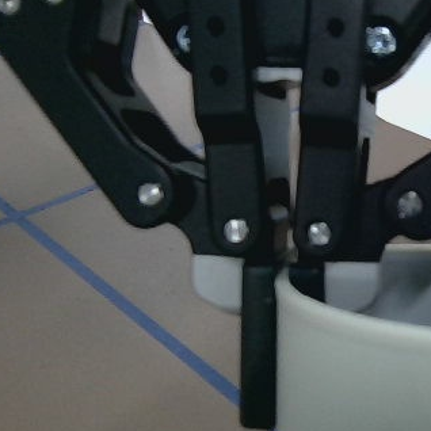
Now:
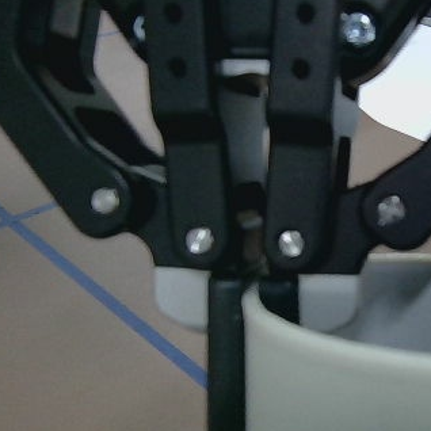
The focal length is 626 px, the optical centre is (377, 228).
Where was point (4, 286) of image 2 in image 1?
[11, 282]
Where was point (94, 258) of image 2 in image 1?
[99, 255]
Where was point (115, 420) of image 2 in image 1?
[122, 415]
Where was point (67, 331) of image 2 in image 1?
[73, 326]
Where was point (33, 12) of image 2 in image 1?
moved
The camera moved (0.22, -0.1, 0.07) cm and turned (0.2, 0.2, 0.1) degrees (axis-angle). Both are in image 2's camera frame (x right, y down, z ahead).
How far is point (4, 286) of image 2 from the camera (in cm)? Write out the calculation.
Same point in image 1: (11, 282)
Lens distortion: small
With the camera's turn undone = (11, 282) rotated by (-0.2, -0.2, -0.1) degrees = (8, 285)
Disparity in x = 8 - 4 = 4 px, too small to triangulate
Depth ≈ 48.1 cm
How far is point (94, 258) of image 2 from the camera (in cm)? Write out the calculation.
Same point in image 1: (99, 255)
Lens distortion: small
With the camera's turn undone = (99, 255) rotated by (-0.2, -0.2, -0.1) degrees = (96, 258)
Disparity in x = 96 - 94 = 2 px, too small to triangulate
Depth ≈ 51.7 cm
